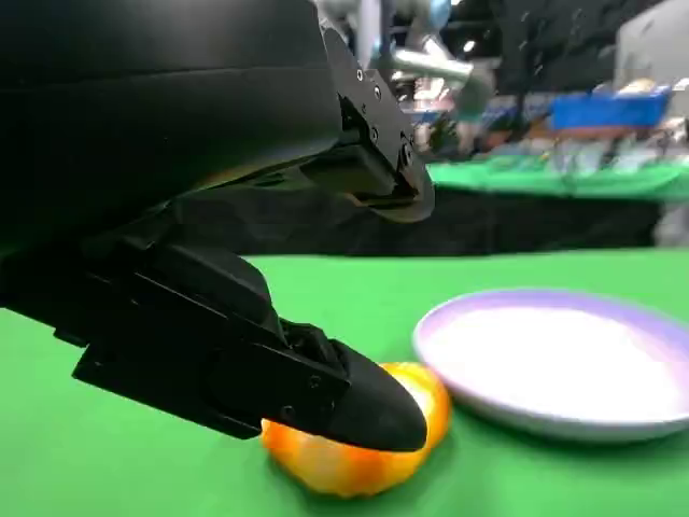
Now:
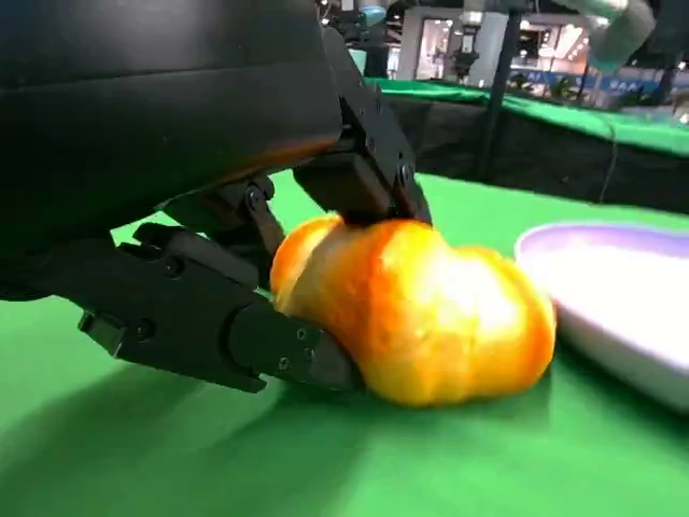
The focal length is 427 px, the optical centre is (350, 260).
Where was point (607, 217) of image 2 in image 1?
[487, 271]
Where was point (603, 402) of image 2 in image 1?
[483, 440]
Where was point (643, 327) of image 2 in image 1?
[508, 376]
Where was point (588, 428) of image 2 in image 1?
[474, 461]
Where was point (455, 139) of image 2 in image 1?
[360, 210]
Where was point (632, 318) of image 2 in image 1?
[501, 369]
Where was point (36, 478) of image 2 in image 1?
out of view
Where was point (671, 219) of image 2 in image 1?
[533, 261]
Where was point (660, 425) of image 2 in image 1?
[514, 447]
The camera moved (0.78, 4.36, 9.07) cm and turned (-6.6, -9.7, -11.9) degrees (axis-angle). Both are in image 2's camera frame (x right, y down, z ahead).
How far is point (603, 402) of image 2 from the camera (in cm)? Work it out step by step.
Match in image 1: (483, 440)
Lens distortion: small
Corrected for the turn = (483, 440) rotated by (6.6, 9.7, 11.9) degrees = (522, 425)
Shift in x = 522 - 603 = -81 px
Pixels from centre = 522 - 350 = 172 px
Depth = (focal length * move right - pixels from centre * move ahead) / shift = (427 * 0.78 - 172 * 9.07) / (-81) = (333.06 - 1560.04) / (-81) = -1226.98 / (-81) = 15.1 cm
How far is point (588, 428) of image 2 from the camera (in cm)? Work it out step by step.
Match in image 1: (474, 461)
Lens distortion: small
Corrected for the turn = (474, 461) rotated by (6.6, 9.7, 11.9) degrees = (507, 442)
Shift in x = 507 - 588 = -81 px
Pixels from centre = 507 - 350 = 157 px
Depth = (focal length * move right - pixels from centre * move ahead) / shift = (427 * 0.78 - 157 * 9.07) / (-81) = (333.06 - 1423.99) / (-81) = -1090.93 / (-81) = 13.5 cm
